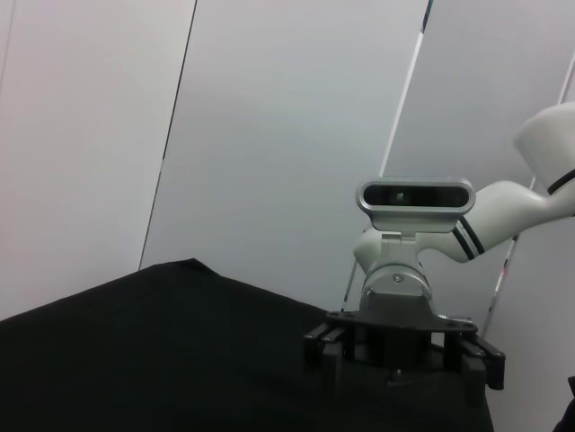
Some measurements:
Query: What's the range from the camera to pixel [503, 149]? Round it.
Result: 143 cm.
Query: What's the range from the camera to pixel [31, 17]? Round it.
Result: 62 cm.
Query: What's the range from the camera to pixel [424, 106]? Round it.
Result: 147 cm.
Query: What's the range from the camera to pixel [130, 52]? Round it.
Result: 82 cm.
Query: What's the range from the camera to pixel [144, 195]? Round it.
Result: 97 cm.
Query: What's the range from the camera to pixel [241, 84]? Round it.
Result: 96 cm.
